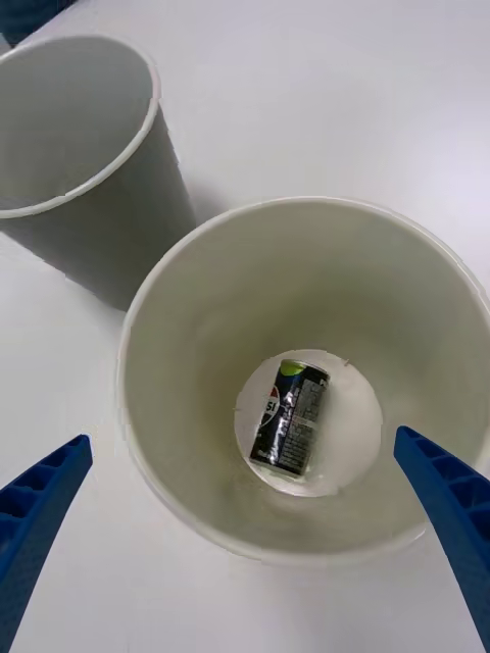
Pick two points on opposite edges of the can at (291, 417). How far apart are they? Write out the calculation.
Physical size ≈ 9.8 cm
Edges: (275, 468), (309, 366)
Apparent size = √((309 - 275)² + (468 - 366)²) = 108 px
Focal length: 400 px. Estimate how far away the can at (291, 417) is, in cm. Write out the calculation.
Distance from the camera = focal length × physical size / apparent size = 400 × 9.8 / 108 = 36.3 cm
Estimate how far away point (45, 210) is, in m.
0.294
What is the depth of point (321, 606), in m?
0.359
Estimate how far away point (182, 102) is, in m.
0.641
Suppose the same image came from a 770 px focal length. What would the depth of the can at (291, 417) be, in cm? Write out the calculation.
Distance from the camera = focal length × physical size / apparent size = 770 × 9.8 / 108 = 69.9 cm
